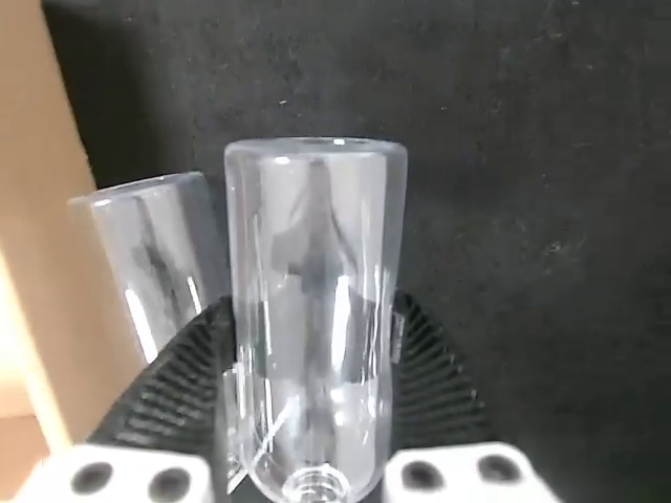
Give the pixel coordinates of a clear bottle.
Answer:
(314, 303)

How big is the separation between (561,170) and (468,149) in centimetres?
3.1

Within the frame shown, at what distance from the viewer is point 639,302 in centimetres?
16.6

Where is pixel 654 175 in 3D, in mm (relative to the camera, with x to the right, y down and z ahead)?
(105, -23, 154)

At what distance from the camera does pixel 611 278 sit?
16.5 cm

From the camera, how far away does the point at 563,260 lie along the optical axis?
164mm

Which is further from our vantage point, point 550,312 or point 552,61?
point 550,312

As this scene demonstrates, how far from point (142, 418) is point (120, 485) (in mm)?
16

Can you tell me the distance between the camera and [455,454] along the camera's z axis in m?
0.079

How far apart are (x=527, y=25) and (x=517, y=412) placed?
0.135 m

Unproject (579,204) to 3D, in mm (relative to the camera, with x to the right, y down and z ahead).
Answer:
(83, -14, 159)

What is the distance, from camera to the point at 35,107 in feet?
0.471

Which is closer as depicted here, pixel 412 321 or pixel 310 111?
pixel 412 321

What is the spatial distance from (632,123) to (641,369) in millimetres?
88

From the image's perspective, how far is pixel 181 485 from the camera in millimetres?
77

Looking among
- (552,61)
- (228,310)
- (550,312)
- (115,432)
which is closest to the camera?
(115,432)

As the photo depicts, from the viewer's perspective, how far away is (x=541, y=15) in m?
0.145

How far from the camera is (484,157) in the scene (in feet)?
0.516
